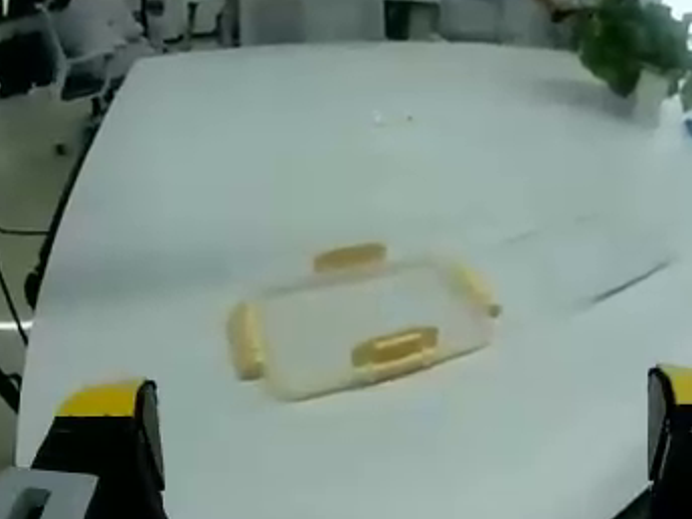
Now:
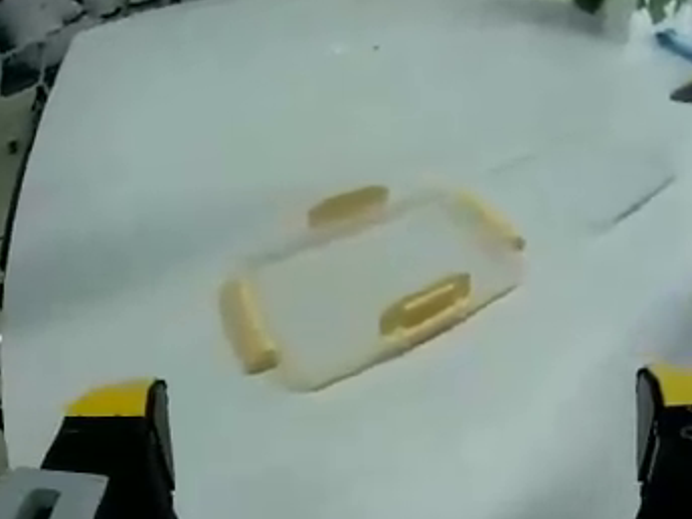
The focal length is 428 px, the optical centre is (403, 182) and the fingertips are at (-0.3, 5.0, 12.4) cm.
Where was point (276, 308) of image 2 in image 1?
[274, 332]
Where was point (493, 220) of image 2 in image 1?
[477, 287]
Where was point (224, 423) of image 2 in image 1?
[212, 415]
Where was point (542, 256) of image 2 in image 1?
[517, 325]
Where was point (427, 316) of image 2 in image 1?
[394, 357]
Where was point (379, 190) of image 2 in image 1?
[378, 248]
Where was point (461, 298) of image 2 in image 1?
[427, 347]
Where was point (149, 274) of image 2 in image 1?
[172, 289]
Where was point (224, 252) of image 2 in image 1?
[239, 280]
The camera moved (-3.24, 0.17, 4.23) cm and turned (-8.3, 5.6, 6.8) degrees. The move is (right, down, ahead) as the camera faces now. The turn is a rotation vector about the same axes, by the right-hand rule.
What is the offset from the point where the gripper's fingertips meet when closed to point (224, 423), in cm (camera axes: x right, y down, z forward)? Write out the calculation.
Match in image 1: (212, 415)
Lens distortion: too large to triangulate
Estimated depth ≈ 18.4 cm
Right of the camera ≈ -9.4 cm
Down from the camera ≈ 12.6 cm
Offset = (right, down, depth) - fingertips = (-9.4, 12.6, 18.4) - (-0.3, 5.0, 12.4) = (-9.1, 7.6, 6.0) cm
If I closed now, would that point be between the fingertips? no
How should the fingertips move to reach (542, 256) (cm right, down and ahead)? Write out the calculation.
Match in image 1: (517, 325)
Lens distortion: small
With the camera's turn undone = (517, 325) rotated by (8.3, -5.6, -6.8) degrees = (482, 245)
Parallax in x = 482 - 542 = -60 px
Pixels from centre = 482 - 403 = 79 px
Depth = (focal length · move right - pixels from centre · move ahead) / parallax = (428 · (-3.24) - 79 · 4.23) / (-60) = (-1386.72 - 334.17) / (-60) = -1720.89 / (-60) = 28.7 cm
Right of the camera ≈ 9.8 cm
Down from the camera ≈ 5.2 cm
Offset = (right, down, depth) - fingertips = (9.8, 5.2, 28.7) - (-0.3, 5.0, 12.4) = (10.1, 0.2, 16.3) cm
If I closed now, would that point be between the fingertips? no
